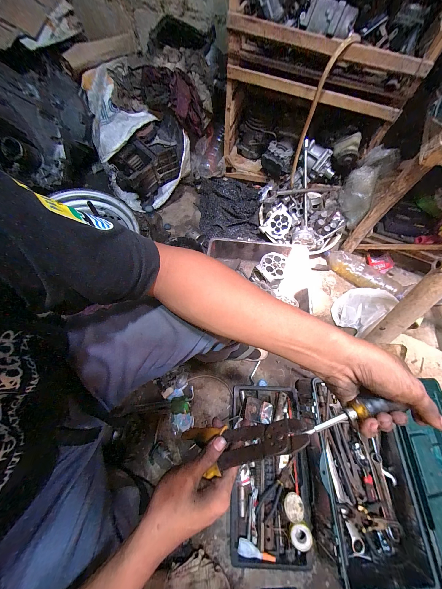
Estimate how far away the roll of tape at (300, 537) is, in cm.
56.8
